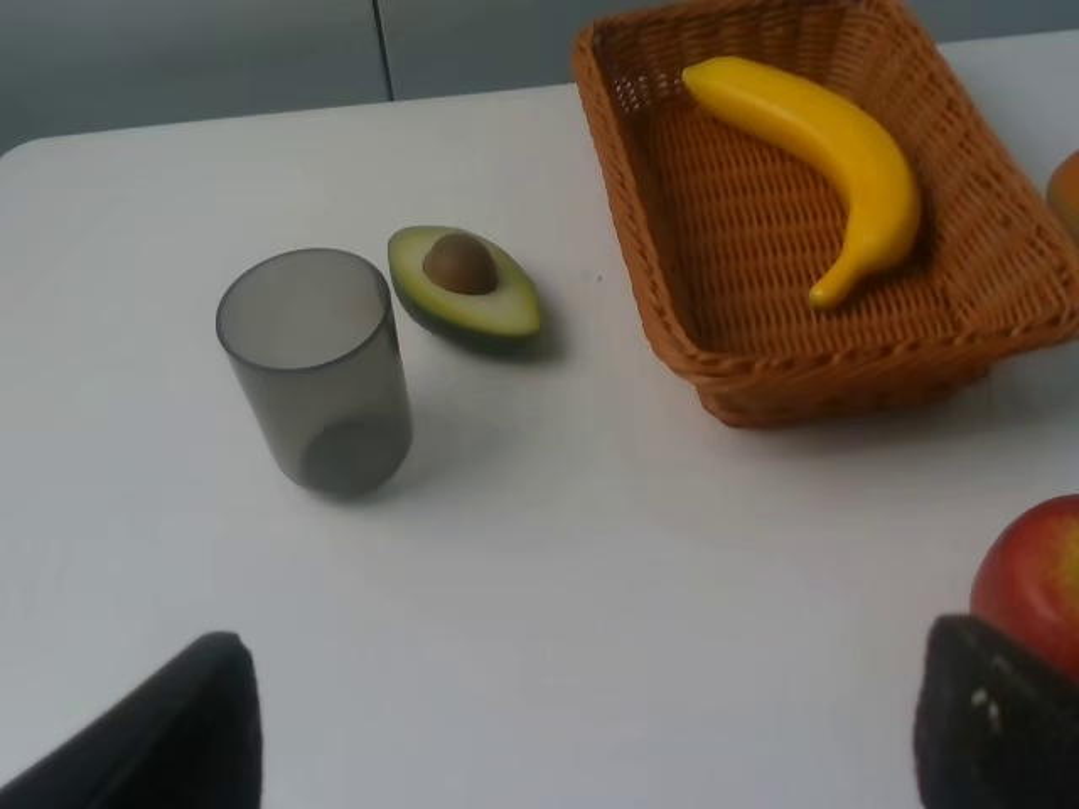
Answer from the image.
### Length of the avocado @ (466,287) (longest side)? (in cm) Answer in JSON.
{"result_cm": 8.4}

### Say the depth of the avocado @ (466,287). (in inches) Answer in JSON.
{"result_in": 20.1}

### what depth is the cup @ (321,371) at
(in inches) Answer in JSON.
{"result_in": 15.6}

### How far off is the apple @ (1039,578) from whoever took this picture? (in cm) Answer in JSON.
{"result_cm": 36.5}

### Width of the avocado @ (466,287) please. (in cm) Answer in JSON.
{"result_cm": 5.2}

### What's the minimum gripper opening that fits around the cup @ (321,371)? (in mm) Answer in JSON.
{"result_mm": 67}

